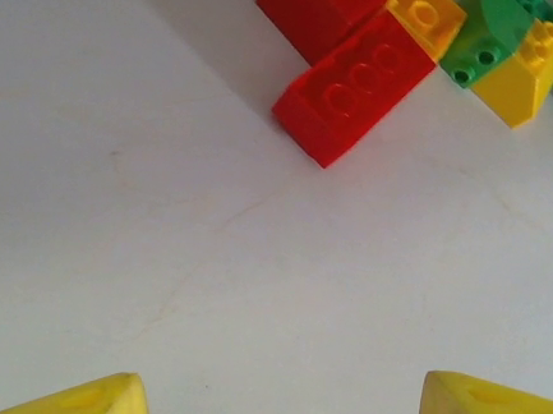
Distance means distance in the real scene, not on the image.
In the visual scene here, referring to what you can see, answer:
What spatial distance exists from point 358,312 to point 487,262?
69 mm

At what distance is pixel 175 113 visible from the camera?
0.184 m

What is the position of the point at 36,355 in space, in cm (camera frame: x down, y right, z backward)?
(4.4, -7.0, -14.6)

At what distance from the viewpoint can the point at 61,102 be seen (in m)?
0.170

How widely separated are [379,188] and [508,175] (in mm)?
74

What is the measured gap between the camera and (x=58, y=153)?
0.540ft

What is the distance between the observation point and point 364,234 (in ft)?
0.651

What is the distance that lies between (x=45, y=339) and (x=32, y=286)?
0.016 meters

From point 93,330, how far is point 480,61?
0.628 feet

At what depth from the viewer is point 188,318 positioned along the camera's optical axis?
0.540 ft

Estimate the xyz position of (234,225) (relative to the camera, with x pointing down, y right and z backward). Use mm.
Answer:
(7, -15, -180)

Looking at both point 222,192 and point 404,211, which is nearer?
point 222,192

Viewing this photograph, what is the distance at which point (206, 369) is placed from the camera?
0.531ft

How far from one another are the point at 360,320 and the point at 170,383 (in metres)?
0.073

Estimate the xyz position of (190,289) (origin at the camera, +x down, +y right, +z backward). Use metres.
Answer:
(0.028, -0.029, -0.168)

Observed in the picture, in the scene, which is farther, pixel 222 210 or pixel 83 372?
pixel 222 210

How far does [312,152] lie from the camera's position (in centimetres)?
19.2

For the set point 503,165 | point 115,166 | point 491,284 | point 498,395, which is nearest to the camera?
point 498,395

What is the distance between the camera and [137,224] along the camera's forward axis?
0.167 m

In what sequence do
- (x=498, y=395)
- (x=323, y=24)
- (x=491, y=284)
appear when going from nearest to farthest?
(x=498, y=395) → (x=323, y=24) → (x=491, y=284)

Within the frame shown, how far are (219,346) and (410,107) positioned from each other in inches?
5.31

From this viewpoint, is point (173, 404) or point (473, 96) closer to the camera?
point (173, 404)

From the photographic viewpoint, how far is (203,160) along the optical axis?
18.2 cm
